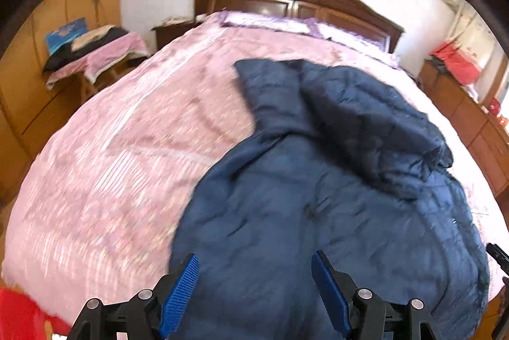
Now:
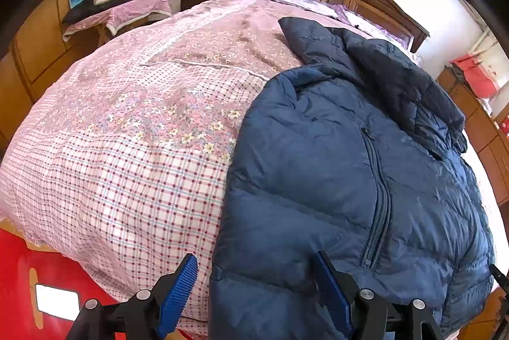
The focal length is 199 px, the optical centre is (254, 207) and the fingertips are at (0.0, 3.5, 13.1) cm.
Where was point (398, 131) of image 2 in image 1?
[356, 189]
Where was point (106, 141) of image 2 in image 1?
[83, 255]
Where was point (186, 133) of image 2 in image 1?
[135, 253]
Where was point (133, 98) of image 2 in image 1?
[94, 210]
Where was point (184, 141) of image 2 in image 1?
[135, 259]
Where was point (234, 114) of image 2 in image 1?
[170, 228]
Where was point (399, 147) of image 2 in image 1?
[349, 221]
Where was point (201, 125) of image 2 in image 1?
[144, 245]
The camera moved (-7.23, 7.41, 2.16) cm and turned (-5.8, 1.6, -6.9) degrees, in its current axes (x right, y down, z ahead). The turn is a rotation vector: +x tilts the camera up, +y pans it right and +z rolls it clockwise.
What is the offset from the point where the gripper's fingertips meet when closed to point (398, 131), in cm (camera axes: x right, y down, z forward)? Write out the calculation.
In image 1: (356, 189)
Lens distortion: too large to triangulate
Depth ~ 19.7 cm
Right of the camera ~ 19.0 cm
Down from the camera ~ -10.1 cm
Offset = (right, down, depth) - fingertips = (19.0, -10.1, 19.7) - (0.0, 3.5, 13.1) = (19.0, -13.6, 6.6) cm
Between the fingers? no
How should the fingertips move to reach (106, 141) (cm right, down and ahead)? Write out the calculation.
In image 1: (83, 255)
Lens distortion: too large to triangulate
Depth ~ 13.7 cm
Right of the camera ~ -13.6 cm
Down from the camera ~ -6.1 cm
Offset = (right, down, depth) - fingertips = (-13.6, -6.1, 13.7) - (0.0, 3.5, 13.1) = (-13.6, -9.6, 0.6) cm
Between the fingers? no
